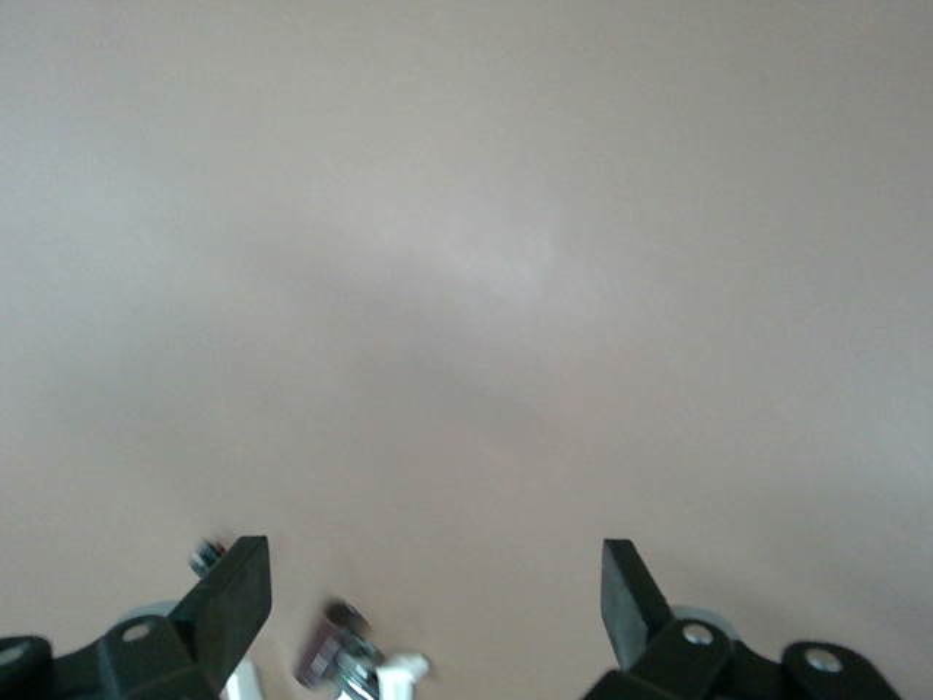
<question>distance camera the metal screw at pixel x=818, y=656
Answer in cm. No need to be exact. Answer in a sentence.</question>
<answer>From the lens, the metal screw at pixel x=818, y=656 is about 9 centimetres away.</answer>
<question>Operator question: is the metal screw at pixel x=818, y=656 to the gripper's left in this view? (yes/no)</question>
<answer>No.</answer>
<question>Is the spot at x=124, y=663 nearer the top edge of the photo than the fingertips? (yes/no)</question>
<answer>No.</answer>
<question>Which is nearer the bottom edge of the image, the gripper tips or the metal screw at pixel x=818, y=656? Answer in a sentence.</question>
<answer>The metal screw at pixel x=818, y=656 is closer to the bottom edge than the gripper tips.</answer>
